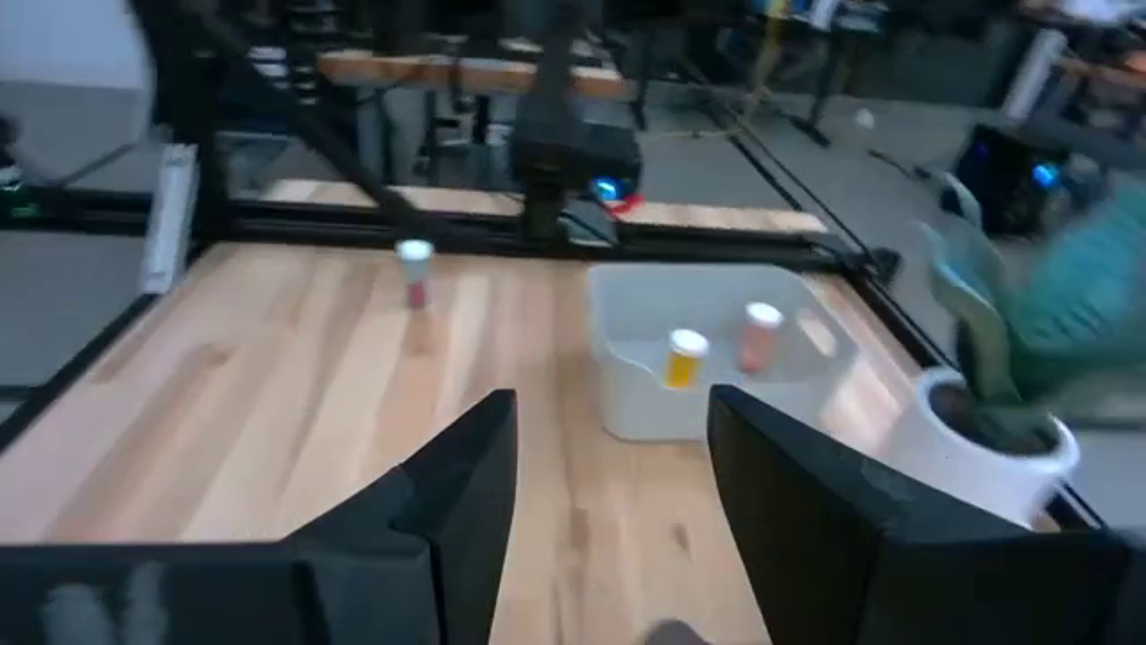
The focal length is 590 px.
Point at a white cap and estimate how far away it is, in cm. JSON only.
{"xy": [690, 343], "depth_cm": 44.7}
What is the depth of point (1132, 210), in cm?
35.8
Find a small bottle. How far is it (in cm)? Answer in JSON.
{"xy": [765, 319], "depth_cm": 48.3}
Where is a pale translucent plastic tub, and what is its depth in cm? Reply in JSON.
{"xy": [650, 298], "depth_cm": 52.2}
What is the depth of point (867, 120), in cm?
460.9
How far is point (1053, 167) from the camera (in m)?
2.879
